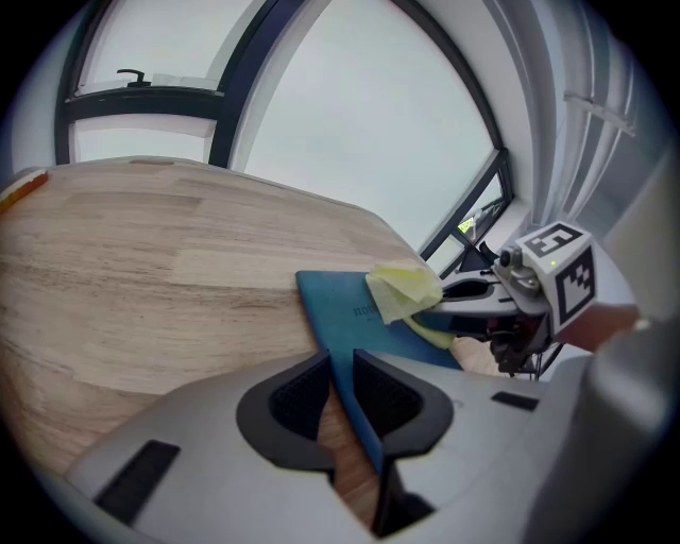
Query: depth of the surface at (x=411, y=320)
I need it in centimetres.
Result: 16.2
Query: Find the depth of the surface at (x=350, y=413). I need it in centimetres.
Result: 8.2
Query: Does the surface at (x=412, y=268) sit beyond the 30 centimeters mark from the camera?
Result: No
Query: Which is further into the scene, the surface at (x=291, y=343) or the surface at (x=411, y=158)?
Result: surface at (x=411, y=158)
